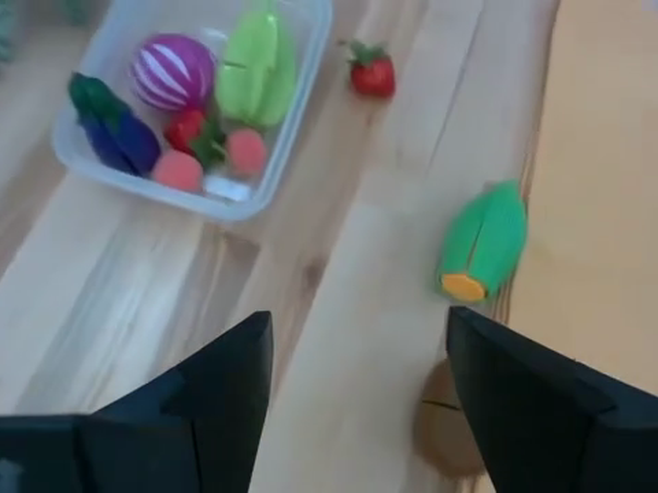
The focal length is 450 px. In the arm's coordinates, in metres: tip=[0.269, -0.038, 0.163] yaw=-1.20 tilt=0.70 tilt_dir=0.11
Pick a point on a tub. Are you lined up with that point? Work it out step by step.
Tub: pixel (272, 178)
Where the gripper would land if lowered vertically: (275, 370)
Gap right in the picture ≈ -0.011 m
Gap up in the picture ≈ 0.100 m
Picture right, in the arm's axes = (cos(yaw), sin(yaw)) = (cos(-1.20), sin(-1.20)) = (0.362, -0.932)
Picture up, in the arm's axes = (-sin(yaw), cos(yaw)) = (0.932, 0.362)
Move = gap right · picture right + gap up · picture up = -0.011 · (0.362, -0.932) + 0.100 · (0.932, 0.362) = (0.089, 0.046) m
Target = tip + move = (0.269, -0.038) + (0.089, 0.046) = (0.358, 0.008) m
Distance to move = √(0.089² + 0.046²) = 0.100 m
Lined up (within 0.02 m)? 0.100 ≥ 0.02, so no
